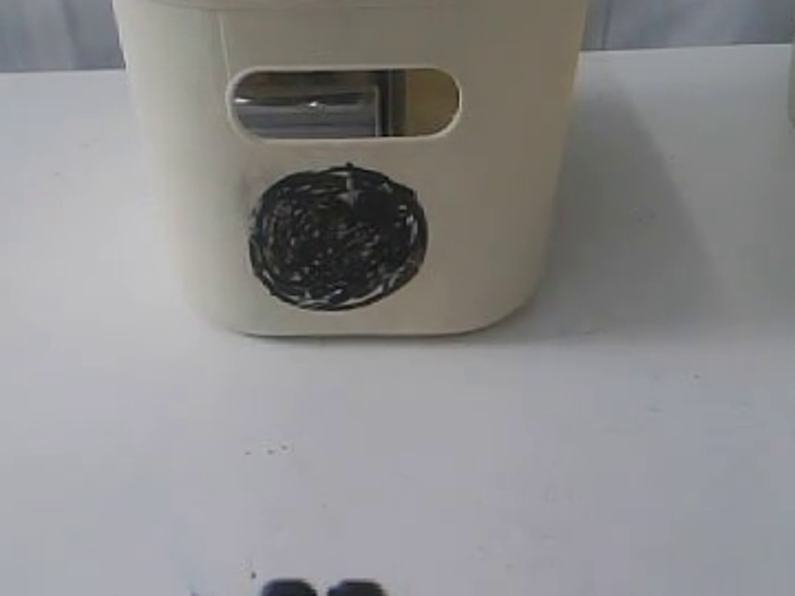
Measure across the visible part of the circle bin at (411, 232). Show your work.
Real size ≈ 15.7 cm
Edge pixels: (138, 112), (568, 112)
Size in the image = 568 − 138 = 430 px
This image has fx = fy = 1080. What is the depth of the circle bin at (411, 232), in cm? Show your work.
Depth = focal length × real size ÷ size in the image = 1080 × 15.7 ÷ 430 = 39.4 cm
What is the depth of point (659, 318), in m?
0.448
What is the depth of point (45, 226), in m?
0.536
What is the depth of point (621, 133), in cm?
59.5
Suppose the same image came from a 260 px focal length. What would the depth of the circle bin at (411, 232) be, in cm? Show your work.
Depth = focal length × real size ÷ size in the image = 260 × 15.7 ÷ 430 = 9.5 cm
